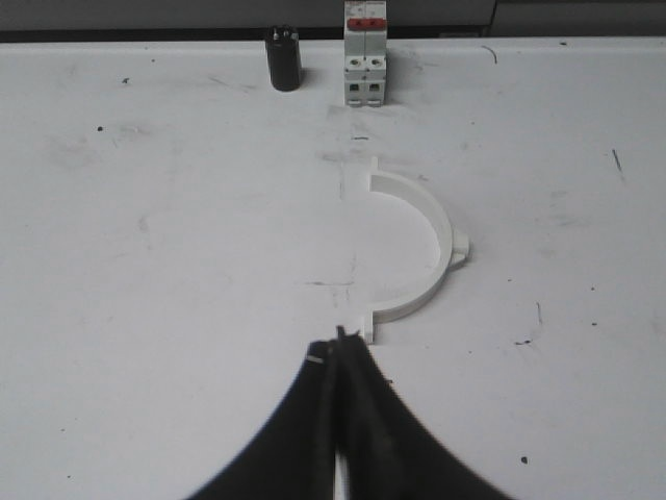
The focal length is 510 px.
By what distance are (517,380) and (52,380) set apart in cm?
30.1

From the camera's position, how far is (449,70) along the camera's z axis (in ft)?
1.604

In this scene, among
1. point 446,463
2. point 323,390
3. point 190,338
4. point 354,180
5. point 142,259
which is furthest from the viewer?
point 354,180

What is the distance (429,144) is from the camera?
0.439 metres

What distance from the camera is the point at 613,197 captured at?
0.400 meters

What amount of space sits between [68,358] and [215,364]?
100mm

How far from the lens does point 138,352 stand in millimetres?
347

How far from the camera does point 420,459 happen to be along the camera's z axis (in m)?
0.068

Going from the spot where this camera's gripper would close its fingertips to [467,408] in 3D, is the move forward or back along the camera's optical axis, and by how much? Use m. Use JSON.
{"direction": "forward", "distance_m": 0.202}

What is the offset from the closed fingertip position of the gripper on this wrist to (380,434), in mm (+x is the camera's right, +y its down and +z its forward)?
(4, -3, -41)

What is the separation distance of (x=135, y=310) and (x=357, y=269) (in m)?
0.161

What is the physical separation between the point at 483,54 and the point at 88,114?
14.78 inches

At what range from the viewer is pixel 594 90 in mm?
466

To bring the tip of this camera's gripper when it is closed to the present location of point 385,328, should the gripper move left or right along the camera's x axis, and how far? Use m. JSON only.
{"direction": "right", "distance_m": 0.035}

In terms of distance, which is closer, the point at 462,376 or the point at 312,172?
the point at 462,376

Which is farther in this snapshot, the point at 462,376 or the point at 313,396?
the point at 462,376

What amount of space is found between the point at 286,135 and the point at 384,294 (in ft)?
0.570

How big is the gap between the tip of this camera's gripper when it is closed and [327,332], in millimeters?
236

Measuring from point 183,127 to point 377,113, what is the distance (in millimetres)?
174

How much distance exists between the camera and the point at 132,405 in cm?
32.9

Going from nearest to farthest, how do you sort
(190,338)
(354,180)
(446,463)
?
(446,463) → (190,338) → (354,180)

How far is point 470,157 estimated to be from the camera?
1.409ft

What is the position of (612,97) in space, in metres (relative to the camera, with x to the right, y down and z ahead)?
(0.251, -0.125, 0.460)

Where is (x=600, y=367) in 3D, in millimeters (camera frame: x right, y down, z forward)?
(173, 82, 329)

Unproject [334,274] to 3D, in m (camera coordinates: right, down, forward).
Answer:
(0.004, 0.027, 0.374)

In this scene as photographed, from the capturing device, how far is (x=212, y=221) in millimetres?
403

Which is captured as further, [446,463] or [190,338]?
[190,338]
